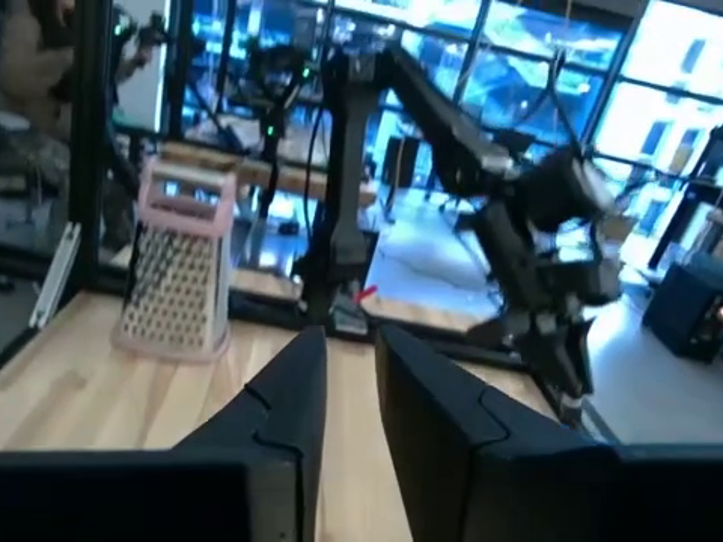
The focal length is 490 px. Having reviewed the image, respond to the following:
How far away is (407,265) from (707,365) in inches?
74.83

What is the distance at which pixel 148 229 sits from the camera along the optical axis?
57.6 centimetres

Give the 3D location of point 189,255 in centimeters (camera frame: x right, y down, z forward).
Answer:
(-21.2, -1.9, 58.6)

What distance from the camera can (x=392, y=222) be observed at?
4.228m

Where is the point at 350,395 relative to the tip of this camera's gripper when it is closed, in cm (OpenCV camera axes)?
(-1.6, 14.7, 54.7)

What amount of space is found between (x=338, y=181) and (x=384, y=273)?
8.006ft

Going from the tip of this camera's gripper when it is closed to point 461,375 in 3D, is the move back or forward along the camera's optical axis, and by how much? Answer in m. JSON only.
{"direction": "back", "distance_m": 0.027}

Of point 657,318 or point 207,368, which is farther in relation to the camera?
point 657,318

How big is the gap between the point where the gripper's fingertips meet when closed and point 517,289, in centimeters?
41.7

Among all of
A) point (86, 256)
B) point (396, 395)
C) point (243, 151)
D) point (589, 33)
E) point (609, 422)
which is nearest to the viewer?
point (396, 395)

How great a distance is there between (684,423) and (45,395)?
2761 mm

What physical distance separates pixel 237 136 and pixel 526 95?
3.161 meters

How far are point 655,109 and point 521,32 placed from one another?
131.6 cm

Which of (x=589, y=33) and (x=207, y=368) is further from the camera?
(x=589, y=33)

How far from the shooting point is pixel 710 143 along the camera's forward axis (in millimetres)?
3798

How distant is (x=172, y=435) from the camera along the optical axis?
1.661 ft

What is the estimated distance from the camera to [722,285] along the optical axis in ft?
10.027

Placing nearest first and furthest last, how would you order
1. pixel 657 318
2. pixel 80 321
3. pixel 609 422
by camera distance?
pixel 80 321 → pixel 609 422 → pixel 657 318

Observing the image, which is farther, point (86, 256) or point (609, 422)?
point (609, 422)

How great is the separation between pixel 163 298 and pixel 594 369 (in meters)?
2.670

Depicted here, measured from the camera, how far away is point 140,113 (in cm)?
208.0

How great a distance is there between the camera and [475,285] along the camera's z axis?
3323 mm

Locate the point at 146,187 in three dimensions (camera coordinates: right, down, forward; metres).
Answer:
(-0.258, -0.101, 0.568)

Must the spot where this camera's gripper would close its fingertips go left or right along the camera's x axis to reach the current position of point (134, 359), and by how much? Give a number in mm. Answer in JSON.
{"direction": "left", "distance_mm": 289}

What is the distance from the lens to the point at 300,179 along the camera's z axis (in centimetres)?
167.0

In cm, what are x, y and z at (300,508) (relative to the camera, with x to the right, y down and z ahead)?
(-0.8, 3.2, 6.7)

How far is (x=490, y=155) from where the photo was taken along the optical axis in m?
0.530
